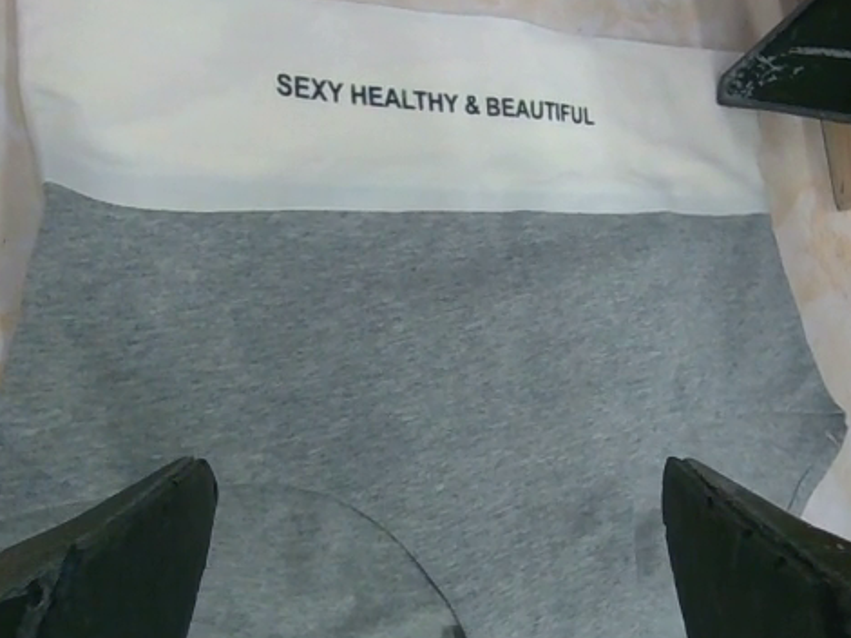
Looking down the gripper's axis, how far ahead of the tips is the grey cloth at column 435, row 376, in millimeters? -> 94 millimeters
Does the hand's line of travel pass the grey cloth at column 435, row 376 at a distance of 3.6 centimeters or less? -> Nope
